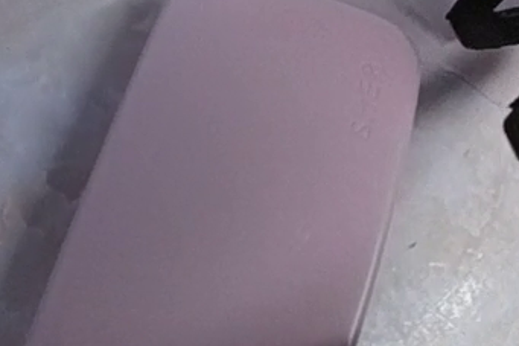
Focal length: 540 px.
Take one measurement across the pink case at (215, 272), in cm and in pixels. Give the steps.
Real size ≈ 6.6 cm
Edges: (76, 219), (358, 326)
Apparent size = √((358 − 76)² + (326 − 219)²) = 302 px
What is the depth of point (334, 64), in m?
0.126
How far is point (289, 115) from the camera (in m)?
0.122
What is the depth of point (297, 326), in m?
0.107
